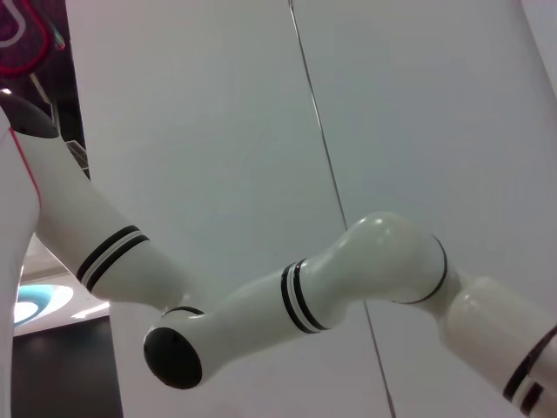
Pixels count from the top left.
What's the z-distance of the point at 520,194 from the camera? Measure in millimetres. Roughly is fine.
~800 mm
What's the distance to the point at 151,185 from the camera position? Measure in millimetres. Roughly is fine.
~828 mm
So how far away from us is the point at 236,181 in this picture? Measure in millimetres. Roughly is fine.
~823 mm
